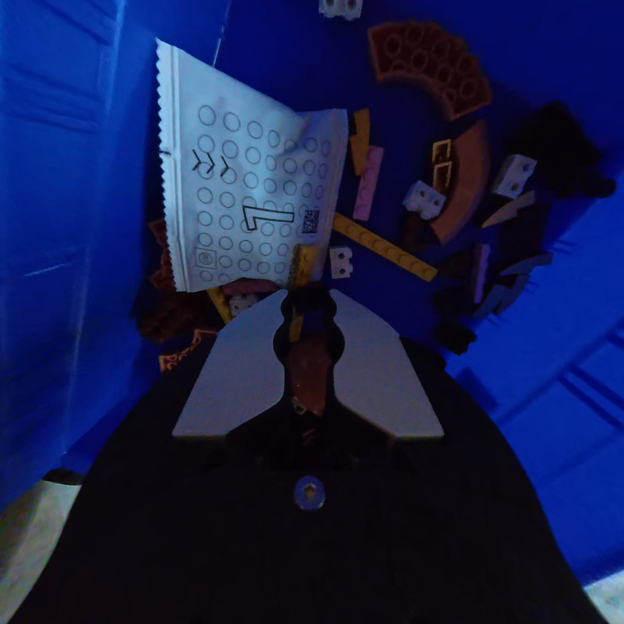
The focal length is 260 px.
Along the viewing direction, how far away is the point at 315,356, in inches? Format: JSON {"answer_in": 6.0}
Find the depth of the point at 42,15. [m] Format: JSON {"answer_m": 0.056}
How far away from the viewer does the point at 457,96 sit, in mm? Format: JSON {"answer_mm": 104}
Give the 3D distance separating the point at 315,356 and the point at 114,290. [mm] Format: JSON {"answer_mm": 105}
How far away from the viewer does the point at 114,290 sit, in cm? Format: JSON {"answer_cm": 12.2}
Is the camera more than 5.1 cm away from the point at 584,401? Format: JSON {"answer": true}
